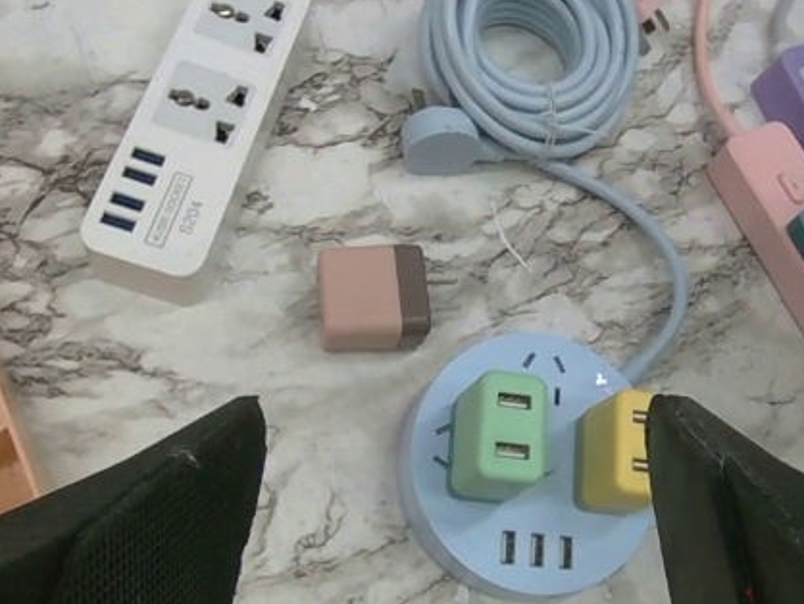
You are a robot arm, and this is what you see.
Would you need to subtract from the white strip's x-coordinate to reach the centre's x? No.
If I drag the round blue hub straight away from the loose plug, which way does it move in the image, right or left? Right.
After img = np.flipud(img), which side of the round blue hub is the white strip on, right or left? Left.
Viewing this photo on a small screen that starts at the top and scrolls down, which of the round blue hub or the white strip comes into view last? The round blue hub.
